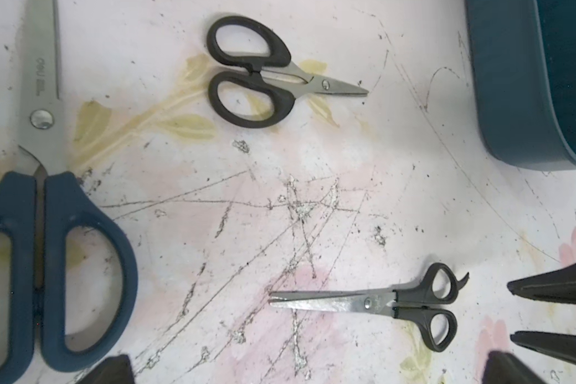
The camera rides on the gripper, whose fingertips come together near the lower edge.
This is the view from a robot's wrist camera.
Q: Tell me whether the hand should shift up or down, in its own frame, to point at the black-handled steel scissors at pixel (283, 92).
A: up
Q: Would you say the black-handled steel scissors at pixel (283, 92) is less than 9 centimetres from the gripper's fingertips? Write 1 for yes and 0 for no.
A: 0
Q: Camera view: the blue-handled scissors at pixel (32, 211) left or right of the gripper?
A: left
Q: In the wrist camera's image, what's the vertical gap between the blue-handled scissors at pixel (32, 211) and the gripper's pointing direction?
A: up: 1.2 centimetres
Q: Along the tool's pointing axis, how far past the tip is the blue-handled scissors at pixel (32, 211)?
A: 5.3 centimetres
